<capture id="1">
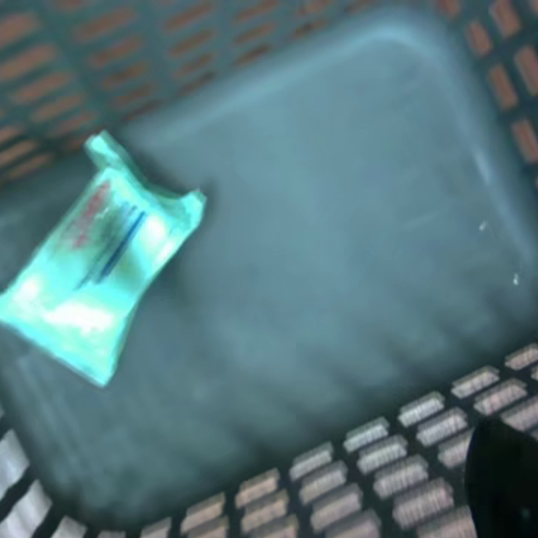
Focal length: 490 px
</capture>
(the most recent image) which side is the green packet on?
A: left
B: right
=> A: left
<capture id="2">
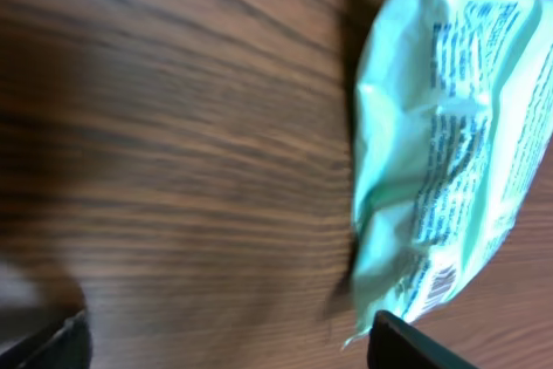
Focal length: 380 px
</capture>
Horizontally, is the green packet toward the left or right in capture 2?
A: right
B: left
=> A: right
